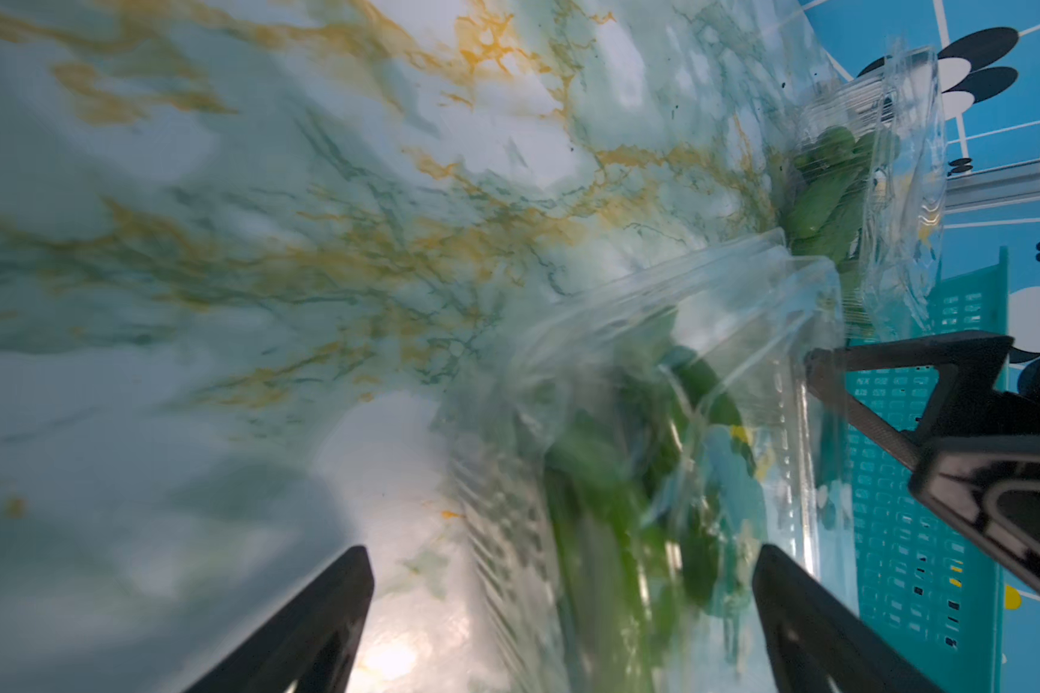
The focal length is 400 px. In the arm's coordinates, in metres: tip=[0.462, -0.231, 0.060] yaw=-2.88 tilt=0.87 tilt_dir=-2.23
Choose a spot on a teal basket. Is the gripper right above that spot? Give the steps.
Teal basket: pixel (930, 581)
Spot straight below the gripper: (463, 514)
Gap right in the image ≈ 0.285 m
Gap up in the image ≈ -0.094 m
Image right, in the arm's axes = (cos(yaw), sin(yaw)) = (cos(-2.88), sin(-2.88)) = (-0.966, -0.259)
Image up, in the arm's axes = (-sin(yaw), cos(yaw)) = (0.259, -0.966)
Move = gap right × image right + gap up × image up = 0.285 × (-0.966, -0.259) + (-0.094) × (0.259, -0.966) = (-0.300, 0.017) m
Goal = tip + move = (0.462, -0.231) + (-0.300, 0.017) = (0.162, -0.214) m
Distance to move = √((-0.300)² + 0.017²) = 0.300 m
Lined up (within 0.02 m)? 0.300 ≥ 0.02, so no
